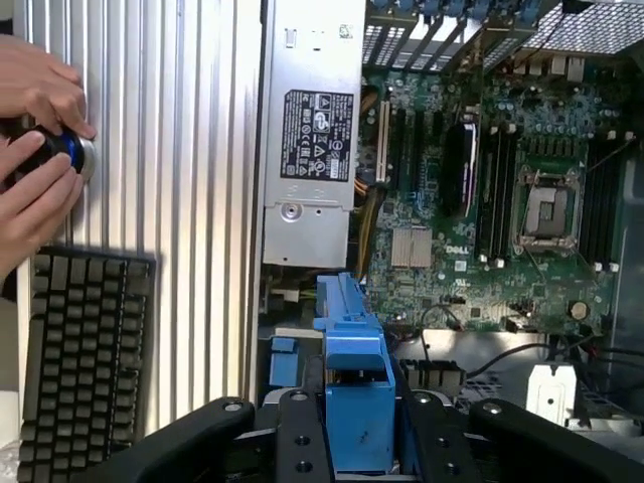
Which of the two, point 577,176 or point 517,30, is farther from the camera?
point 577,176

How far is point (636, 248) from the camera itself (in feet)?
1.434

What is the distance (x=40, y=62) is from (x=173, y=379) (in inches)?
15.05

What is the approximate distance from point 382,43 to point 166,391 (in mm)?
455

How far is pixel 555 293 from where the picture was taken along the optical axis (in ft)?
1.516

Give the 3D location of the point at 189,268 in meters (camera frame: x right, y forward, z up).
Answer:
(-0.155, 0.466, -0.026)

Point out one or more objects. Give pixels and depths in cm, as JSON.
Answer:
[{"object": "black keyboard", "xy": [86, 353], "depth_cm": 43.2}, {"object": "blue knob", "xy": [69, 151], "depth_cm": 41.6}]

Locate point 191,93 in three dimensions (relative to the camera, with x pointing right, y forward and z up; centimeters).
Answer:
(-14.9, 45.1, 17.6)

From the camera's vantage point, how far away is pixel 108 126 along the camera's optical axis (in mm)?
452

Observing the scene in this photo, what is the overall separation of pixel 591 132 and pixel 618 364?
27.0 centimetres

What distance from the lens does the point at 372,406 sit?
0.112 metres

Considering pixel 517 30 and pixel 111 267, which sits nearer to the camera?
pixel 517 30

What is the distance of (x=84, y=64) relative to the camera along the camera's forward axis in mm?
445

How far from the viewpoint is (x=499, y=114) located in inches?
17.42

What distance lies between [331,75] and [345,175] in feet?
0.239

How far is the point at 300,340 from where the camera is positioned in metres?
0.321

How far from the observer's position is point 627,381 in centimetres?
43.9

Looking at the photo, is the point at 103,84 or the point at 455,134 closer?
the point at 455,134
